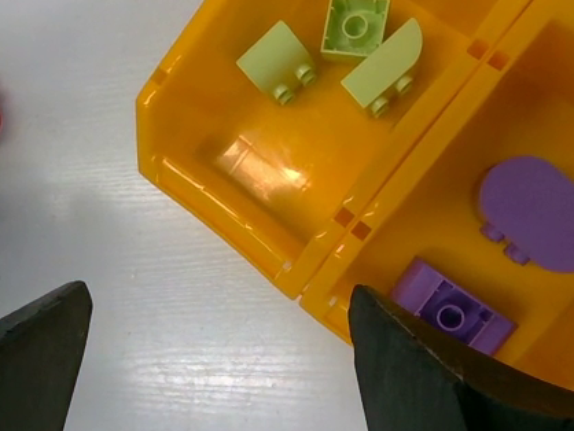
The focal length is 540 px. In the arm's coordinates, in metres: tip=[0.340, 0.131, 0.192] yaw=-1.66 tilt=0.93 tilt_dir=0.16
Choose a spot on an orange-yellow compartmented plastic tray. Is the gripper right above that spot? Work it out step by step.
Orange-yellow compartmented plastic tray: at (198, 165)
Spot straight below the gripper: (305, 271)
Offset right in the image: about -0.072 m
Offset up in the image: about 0.059 m
Image right, in the arm's axes = (cos(yaw), sin(yaw)) = (cos(-1.66), sin(-1.66)) = (-0.089, -0.996)
Image up, in the arm's axes = (-sin(yaw), cos(yaw)) = (0.996, -0.089)
Move = offset right * image right + offset up * image up = -0.072 * (-0.089, -0.996) + 0.059 * (0.996, -0.089) = (0.065, 0.066) m
Target = tip + move = (0.340, 0.131) + (0.065, 0.066) = (0.405, 0.197) m
Distance to move = sqrt(0.065^2 + 0.066^2) = 0.093 m
Lined up (within 0.02 m)? 0.093 >= 0.02, so no
